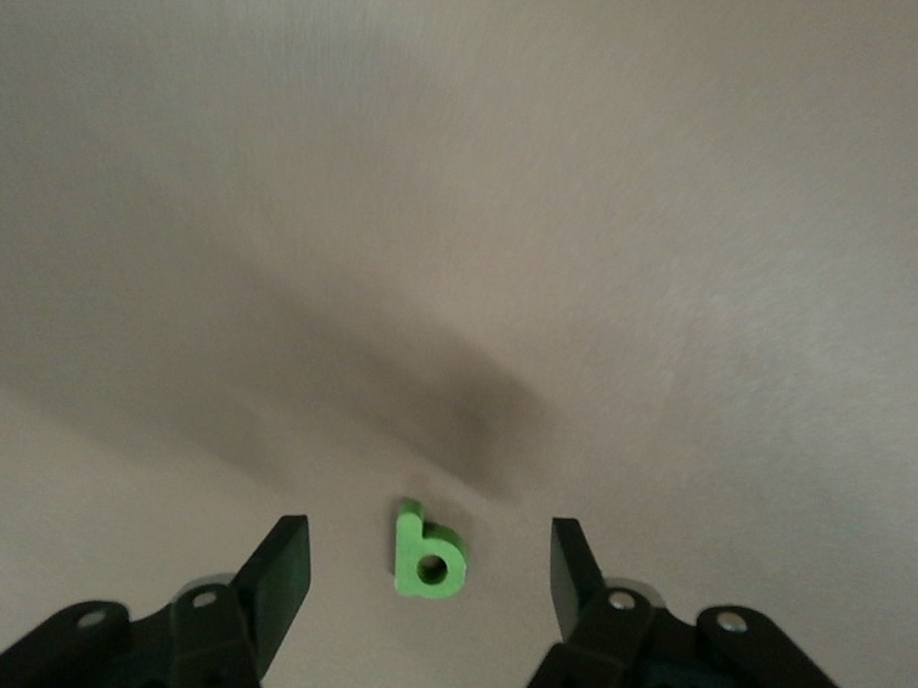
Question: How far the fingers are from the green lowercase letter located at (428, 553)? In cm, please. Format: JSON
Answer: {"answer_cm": 1.8}

